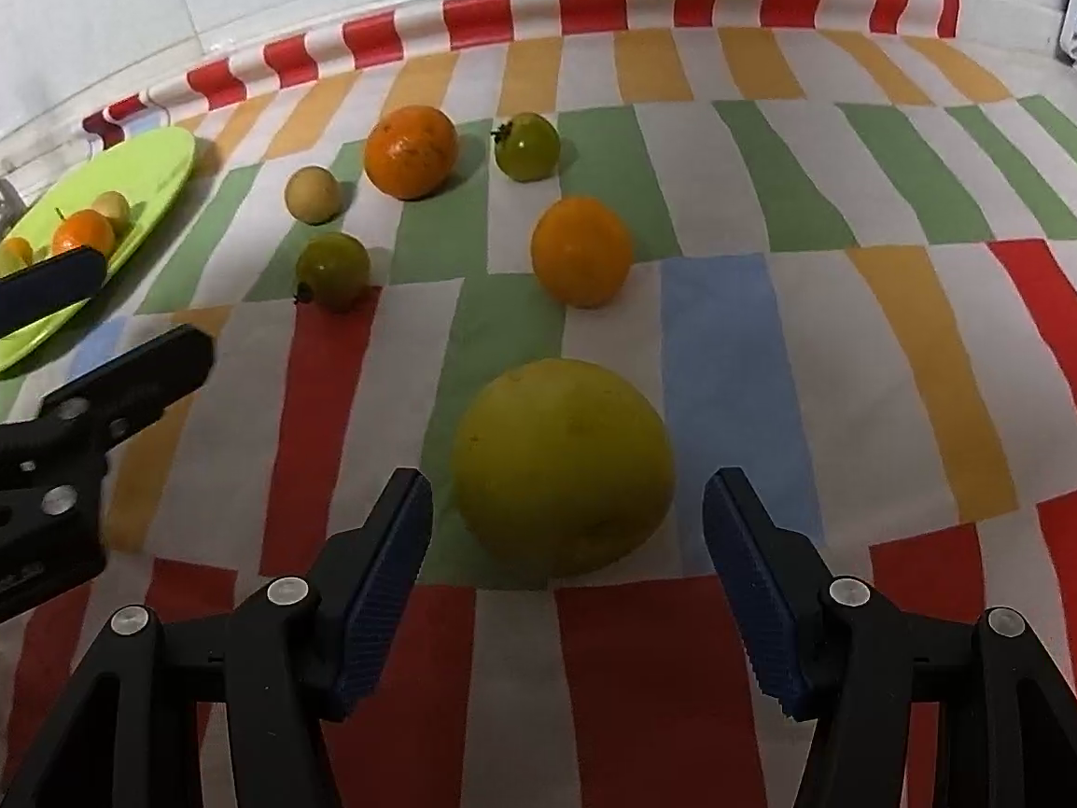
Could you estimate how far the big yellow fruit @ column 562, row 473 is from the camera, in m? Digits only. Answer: 0.107
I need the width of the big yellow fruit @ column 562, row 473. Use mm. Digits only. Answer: 48
